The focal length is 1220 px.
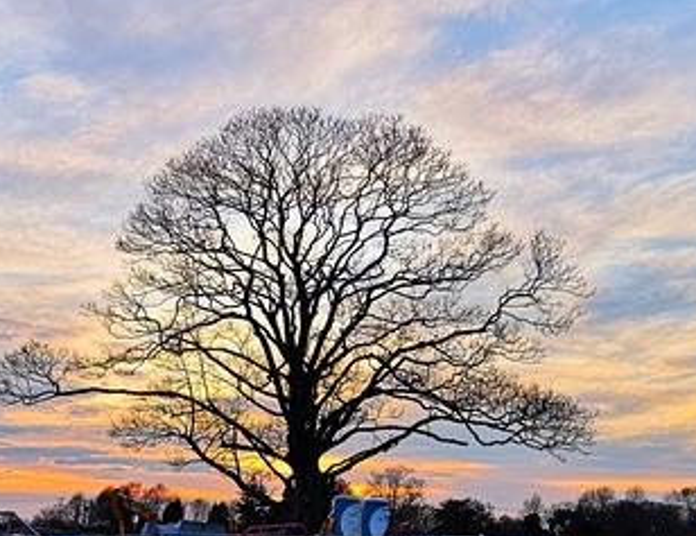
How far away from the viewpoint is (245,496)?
30.8 meters

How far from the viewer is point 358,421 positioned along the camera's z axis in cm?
3005

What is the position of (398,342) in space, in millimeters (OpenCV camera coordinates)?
(1227, 1817, 29824)

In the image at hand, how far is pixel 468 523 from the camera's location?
3127 centimetres

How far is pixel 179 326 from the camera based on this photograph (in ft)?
97.2

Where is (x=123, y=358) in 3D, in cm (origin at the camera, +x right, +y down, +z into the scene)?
(-540, 217, 2915)

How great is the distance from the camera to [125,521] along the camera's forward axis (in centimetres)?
2491

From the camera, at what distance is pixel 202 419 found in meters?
30.2

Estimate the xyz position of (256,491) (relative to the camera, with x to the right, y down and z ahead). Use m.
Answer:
(-2.31, 5.63, 30.64)

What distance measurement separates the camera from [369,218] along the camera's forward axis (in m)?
28.9

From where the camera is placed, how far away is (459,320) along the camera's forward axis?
96.8ft

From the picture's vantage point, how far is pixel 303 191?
28345 millimetres
